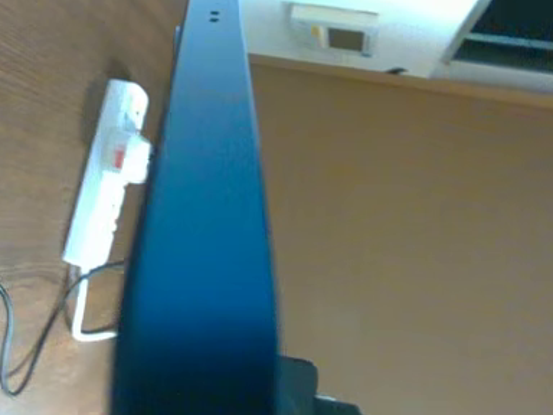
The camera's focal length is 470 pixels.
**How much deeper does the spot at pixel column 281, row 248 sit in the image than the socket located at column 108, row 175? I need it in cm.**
35.2 cm.

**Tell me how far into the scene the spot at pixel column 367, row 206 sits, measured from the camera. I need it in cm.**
82.3 cm.

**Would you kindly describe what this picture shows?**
A long blue beam runs up the middle of the view, with a white power strip and cables on a wood-like surface to its left and a plain brown area to its right.

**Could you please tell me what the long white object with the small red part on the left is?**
It appears to be a power strip with something plugged into it.

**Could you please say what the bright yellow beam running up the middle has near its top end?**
The beam is blue, not yellow; it has small dark holes.

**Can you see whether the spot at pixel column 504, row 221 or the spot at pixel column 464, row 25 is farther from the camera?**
The spot at pixel column 504, row 221.

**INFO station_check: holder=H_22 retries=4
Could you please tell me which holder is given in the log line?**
H_22

